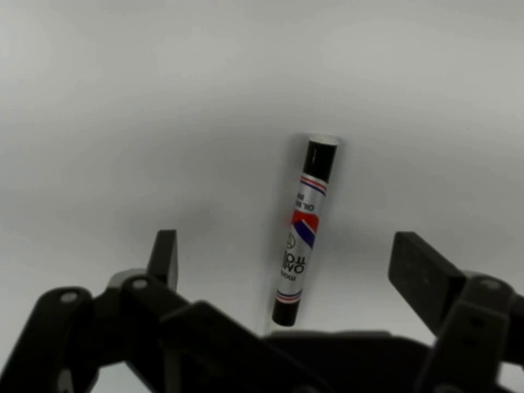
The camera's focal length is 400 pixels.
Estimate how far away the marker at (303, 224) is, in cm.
24.4
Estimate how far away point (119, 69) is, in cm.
22.8
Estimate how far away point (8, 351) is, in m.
0.281
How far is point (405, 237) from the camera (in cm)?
15.0
